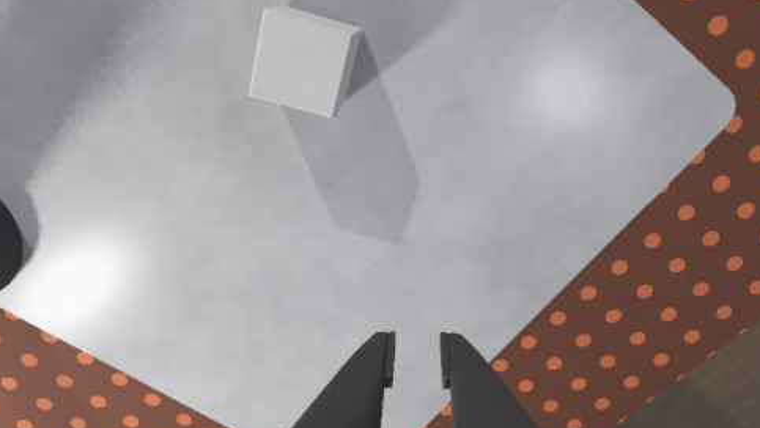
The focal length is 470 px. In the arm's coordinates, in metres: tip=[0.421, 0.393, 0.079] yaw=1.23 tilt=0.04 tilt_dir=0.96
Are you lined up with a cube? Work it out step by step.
Cube: at (304, 60)
Spot straight below the gripper: (411, 169)
Offset right in the image ≈ -0.049 m
Offset up in the image ≈ 0.066 m
Image right, in the arm's axes = (cos(yaw), sin(yaw)) = (cos(1.23), sin(1.23)) = (0.334, 0.942)
Image up, in the arm's axes = (-sin(yaw), cos(yaw)) = (-0.942, 0.334)
Move = offset right × image right + offset up × image up = -0.049 × (0.334, 0.942) + 0.066 × (-0.942, 0.334) = (-0.079, -0.024) m
Goal = tip + move = (0.421, 0.393) + (-0.079, -0.024) = (0.342, 0.369) m
Distance to move = √((-0.079)² + (-0.024)²) = 0.083 m
Lined up (within 0.02 m)? 0.083 ≥ 0.02, so no
